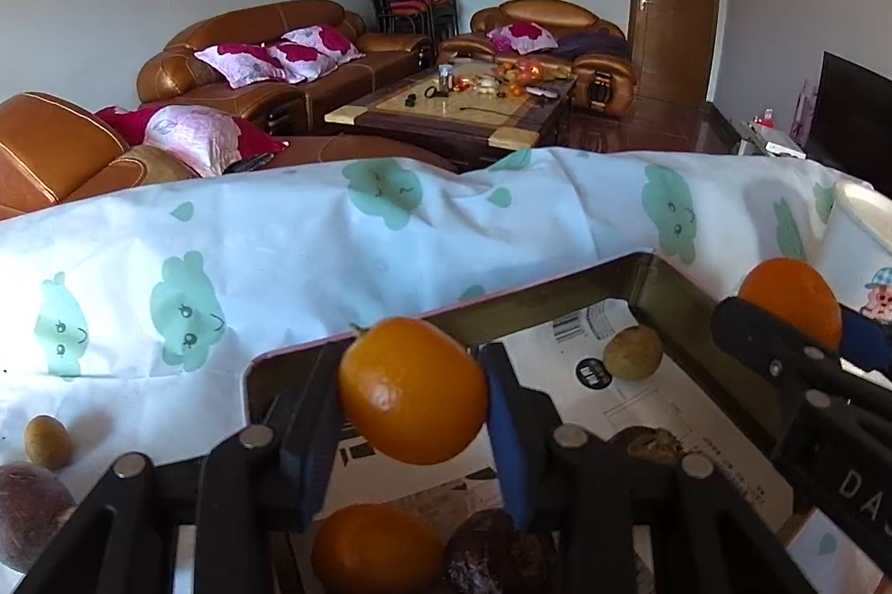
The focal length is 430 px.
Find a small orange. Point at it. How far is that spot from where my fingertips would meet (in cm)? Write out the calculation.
Where the fingertips would meet: pixel (412, 358), depth ≈ 13.1 cm
Small orange: pixel (412, 389), depth ≈ 9.3 cm
Forward = object depth - fingertip depth = 9.3 - 13.1 = -3.8 cm
Right of the fingertips ≈ 0.0 cm
Down from the fingertips ≈ -0.3 cm
Total distance = √(forward² + right² + down²) = √((-3.8)² + 0.0² + (-0.3)²) = 3.8 cm
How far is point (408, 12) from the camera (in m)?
3.489
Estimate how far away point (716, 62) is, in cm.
315.3
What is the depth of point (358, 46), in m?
3.138
